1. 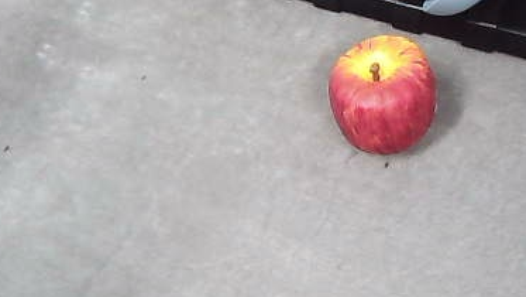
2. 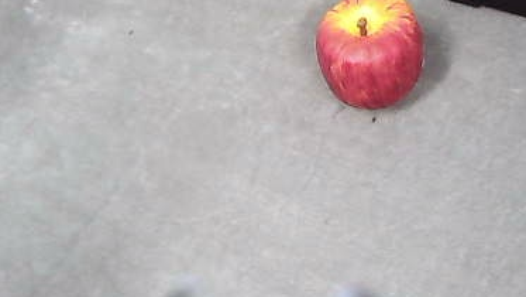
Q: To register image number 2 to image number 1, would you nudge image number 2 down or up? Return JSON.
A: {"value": "down"}
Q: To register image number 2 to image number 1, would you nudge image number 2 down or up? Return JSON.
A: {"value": "down"}
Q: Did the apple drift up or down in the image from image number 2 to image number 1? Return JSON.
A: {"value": "down"}
